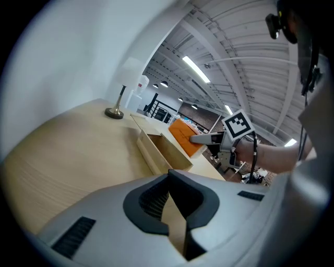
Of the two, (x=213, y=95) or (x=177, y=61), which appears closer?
(x=177, y=61)

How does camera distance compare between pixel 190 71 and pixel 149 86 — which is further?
pixel 149 86

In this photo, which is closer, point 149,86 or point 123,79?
point 123,79

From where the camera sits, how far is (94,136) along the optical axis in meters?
0.241

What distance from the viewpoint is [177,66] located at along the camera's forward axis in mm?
2876

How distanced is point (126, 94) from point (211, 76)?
293.6 centimetres

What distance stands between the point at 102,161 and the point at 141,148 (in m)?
0.153

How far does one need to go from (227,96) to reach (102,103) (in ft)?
13.227

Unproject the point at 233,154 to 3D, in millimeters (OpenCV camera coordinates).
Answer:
(191, 63, 184)

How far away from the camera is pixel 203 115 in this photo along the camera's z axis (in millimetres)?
4410

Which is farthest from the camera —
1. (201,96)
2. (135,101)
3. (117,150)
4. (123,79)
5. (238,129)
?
(201,96)

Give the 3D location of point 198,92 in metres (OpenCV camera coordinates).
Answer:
(1.790, -2.318, 4.064)

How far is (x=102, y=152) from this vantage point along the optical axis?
21.4 cm

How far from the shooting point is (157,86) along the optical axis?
4.406 meters

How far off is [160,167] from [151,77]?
5523 mm

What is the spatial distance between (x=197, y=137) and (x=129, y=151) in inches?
10.14

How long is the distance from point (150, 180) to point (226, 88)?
3632 millimetres

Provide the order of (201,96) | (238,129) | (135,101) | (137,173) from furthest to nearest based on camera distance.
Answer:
(201,96) → (135,101) → (137,173) → (238,129)

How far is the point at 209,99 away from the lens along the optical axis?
3.921 meters

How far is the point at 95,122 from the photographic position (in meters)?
0.306

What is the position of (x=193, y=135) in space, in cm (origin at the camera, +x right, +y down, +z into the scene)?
(8.6, 1.0, 26.0)

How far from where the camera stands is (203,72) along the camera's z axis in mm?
1766

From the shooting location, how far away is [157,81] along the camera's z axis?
4.423 meters
